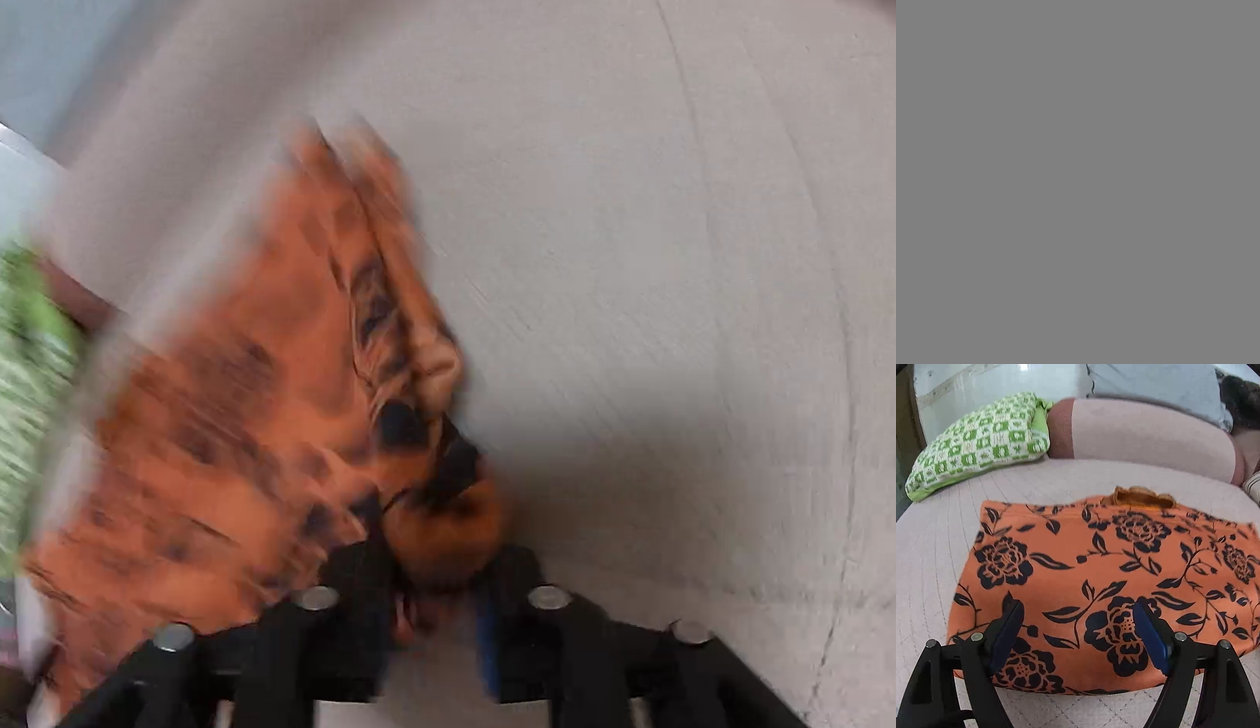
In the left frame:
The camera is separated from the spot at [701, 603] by 84 millimetres.
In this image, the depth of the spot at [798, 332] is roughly 91 millimetres.
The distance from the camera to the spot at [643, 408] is 111 millimetres.
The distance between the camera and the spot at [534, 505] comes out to 120 millimetres.
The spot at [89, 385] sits 522 millimetres from the camera.
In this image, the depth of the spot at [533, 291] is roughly 145 millimetres.
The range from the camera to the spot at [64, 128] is 464 millimetres.
